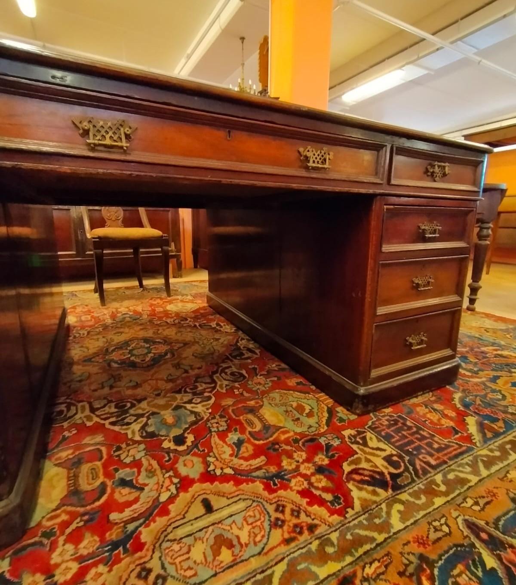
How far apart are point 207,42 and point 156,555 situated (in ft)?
13.3

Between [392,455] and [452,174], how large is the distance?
0.91 m

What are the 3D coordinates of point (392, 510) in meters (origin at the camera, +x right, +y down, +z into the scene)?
(0.28, 0.45, 0.64)

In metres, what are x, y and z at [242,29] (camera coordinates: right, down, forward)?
(-0.15, -2.49, 2.93)

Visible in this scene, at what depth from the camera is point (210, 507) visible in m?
0.65

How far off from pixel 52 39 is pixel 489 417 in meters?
5.05

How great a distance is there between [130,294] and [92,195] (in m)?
1.37

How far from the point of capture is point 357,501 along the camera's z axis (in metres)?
0.66

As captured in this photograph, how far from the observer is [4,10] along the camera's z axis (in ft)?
9.55

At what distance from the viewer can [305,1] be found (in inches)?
59.2

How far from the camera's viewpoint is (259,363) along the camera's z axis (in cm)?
136

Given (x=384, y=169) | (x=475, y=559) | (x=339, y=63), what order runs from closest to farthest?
1. (x=475, y=559)
2. (x=384, y=169)
3. (x=339, y=63)

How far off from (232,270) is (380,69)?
3471mm

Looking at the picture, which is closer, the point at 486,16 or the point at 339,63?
the point at 486,16

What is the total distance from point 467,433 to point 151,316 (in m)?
1.74

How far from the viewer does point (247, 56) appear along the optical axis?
11.5 ft

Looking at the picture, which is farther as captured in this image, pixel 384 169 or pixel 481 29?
pixel 481 29

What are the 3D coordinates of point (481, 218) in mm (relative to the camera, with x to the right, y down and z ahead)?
(1385, -460, 1915)

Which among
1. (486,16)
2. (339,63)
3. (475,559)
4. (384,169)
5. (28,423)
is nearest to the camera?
(475,559)

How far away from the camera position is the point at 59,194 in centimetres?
118

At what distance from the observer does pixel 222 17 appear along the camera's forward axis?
9.27ft

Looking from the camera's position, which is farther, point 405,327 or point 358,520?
point 405,327

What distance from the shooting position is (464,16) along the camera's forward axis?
2.76 metres
